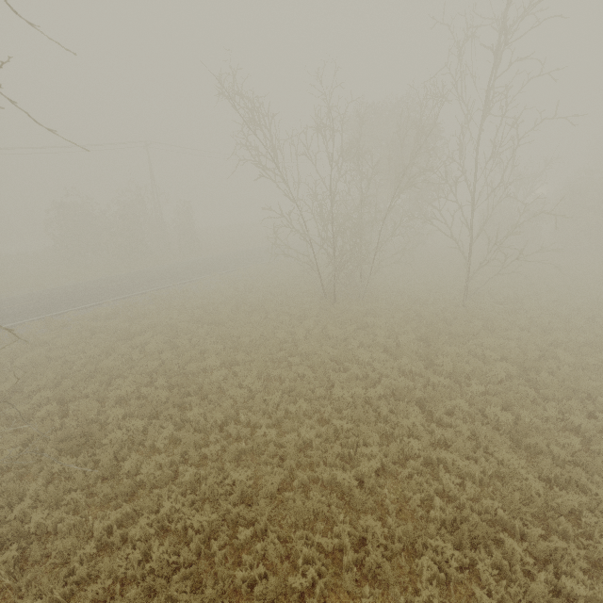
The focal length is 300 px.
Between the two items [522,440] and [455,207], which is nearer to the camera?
[522,440]

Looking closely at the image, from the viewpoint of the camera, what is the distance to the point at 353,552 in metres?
6.26

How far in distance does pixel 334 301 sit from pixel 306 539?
43.6 feet

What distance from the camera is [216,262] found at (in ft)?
97.2

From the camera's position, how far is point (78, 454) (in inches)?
345

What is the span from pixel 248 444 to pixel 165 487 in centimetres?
240

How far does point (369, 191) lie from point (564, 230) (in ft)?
61.8

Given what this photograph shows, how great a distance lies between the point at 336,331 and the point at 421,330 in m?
4.04

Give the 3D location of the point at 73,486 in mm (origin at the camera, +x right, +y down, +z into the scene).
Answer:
(-5843, 4754, 7742)

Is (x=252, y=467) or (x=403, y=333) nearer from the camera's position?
(x=252, y=467)

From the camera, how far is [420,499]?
723 centimetres

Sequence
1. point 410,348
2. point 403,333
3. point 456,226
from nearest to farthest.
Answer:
1. point 410,348
2. point 403,333
3. point 456,226

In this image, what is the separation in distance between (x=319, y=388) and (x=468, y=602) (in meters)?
6.20

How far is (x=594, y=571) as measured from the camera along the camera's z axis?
5793 millimetres

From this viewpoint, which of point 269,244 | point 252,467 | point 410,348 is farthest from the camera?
point 269,244

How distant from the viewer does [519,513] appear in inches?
265

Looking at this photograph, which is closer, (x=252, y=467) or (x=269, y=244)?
(x=252, y=467)

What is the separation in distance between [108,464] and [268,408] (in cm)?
456

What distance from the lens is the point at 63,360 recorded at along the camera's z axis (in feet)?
45.1

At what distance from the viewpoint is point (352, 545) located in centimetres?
599
